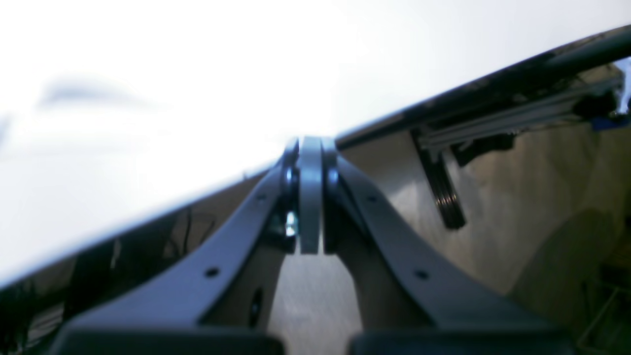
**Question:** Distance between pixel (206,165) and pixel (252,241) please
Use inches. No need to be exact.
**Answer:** 3 inches.

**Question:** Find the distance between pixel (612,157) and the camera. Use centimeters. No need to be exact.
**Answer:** 165 centimeters.

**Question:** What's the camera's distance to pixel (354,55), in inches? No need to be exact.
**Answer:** 7 inches.

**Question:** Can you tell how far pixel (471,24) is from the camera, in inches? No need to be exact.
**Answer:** 8 inches.

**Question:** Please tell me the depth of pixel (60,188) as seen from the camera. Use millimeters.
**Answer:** 116 millimeters.

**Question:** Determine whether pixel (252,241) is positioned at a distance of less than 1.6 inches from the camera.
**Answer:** No.

